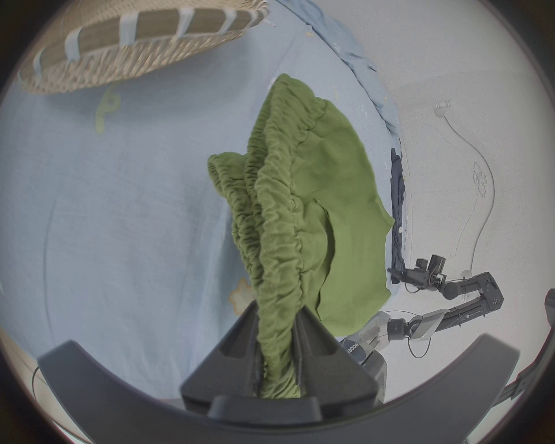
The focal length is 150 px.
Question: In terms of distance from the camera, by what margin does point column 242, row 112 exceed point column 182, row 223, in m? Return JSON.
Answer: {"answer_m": 0.028}

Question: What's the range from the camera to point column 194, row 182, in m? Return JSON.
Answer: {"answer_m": 0.111}

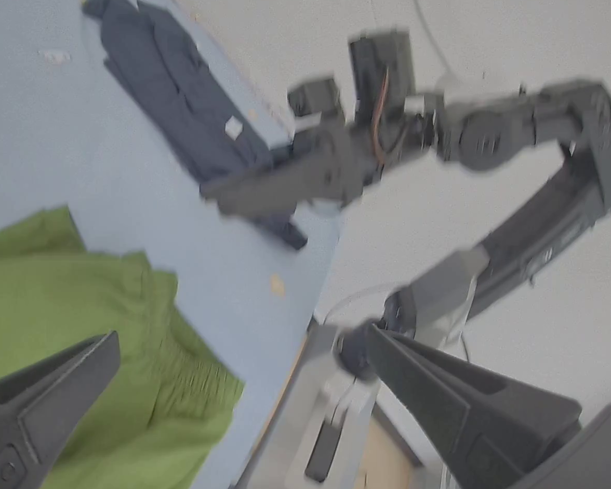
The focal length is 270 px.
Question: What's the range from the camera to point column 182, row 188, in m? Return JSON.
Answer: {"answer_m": 0.339}

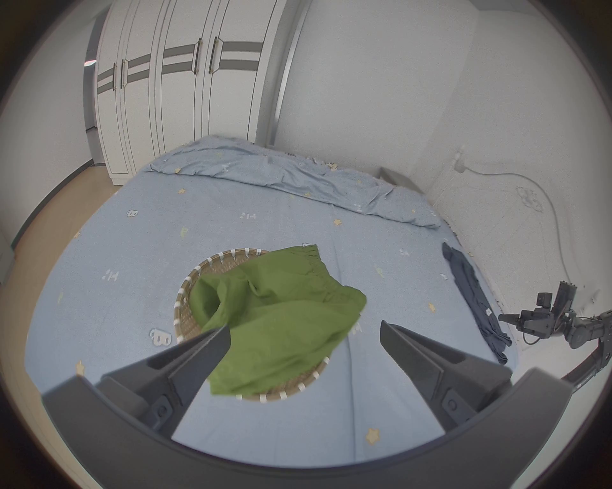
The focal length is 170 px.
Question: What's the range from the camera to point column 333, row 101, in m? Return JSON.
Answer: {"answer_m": 1.160}

